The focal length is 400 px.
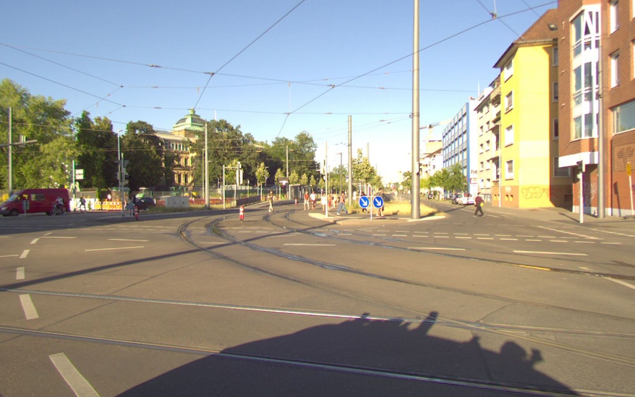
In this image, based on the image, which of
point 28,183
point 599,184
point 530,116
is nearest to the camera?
point 599,184

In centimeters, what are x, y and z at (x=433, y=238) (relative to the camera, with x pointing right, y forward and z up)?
(378, 1319, -127)

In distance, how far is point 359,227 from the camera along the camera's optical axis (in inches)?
699

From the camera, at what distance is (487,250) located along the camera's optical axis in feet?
33.3

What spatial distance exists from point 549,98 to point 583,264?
113 feet

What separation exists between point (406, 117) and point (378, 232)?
1017 centimetres

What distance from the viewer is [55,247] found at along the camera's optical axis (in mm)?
11366

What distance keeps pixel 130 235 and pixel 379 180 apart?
62216 millimetres

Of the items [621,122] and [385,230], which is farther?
[621,122]

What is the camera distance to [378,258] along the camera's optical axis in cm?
899

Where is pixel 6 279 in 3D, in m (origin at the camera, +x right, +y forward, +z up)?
(-5.84, 7.14, -1.48)

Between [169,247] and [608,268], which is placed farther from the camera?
[169,247]

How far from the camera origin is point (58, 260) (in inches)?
369

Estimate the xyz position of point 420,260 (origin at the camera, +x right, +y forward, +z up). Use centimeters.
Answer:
(221, 863, -129)

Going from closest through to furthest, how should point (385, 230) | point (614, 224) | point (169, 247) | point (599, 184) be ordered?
point (169, 247) < point (385, 230) < point (614, 224) < point (599, 184)

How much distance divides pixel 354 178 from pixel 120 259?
36.6 metres

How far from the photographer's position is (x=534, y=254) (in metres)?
9.55

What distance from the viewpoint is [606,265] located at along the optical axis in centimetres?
785

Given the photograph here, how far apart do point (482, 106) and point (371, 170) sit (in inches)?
857

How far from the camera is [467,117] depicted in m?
74.3

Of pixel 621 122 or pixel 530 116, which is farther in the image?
pixel 530 116

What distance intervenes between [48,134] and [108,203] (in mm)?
27417

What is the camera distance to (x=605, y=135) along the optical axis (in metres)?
25.6
